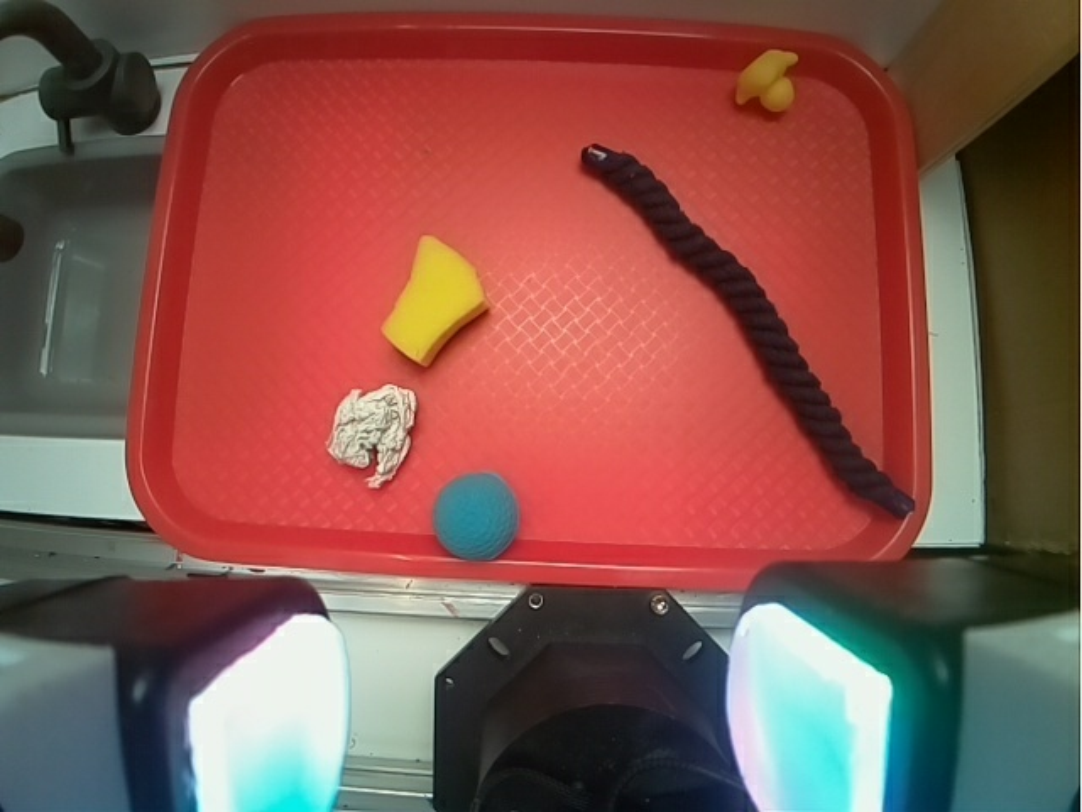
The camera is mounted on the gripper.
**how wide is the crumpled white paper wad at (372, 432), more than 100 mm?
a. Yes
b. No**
b

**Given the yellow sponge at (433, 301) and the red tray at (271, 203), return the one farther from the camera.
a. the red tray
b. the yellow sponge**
a

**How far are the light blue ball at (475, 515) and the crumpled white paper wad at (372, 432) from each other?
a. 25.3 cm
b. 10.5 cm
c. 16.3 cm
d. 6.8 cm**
d

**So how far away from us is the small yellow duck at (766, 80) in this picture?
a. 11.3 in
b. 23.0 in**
a

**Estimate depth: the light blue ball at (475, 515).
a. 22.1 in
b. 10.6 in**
b

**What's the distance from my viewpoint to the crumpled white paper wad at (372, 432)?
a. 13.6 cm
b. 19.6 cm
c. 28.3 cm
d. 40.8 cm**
c

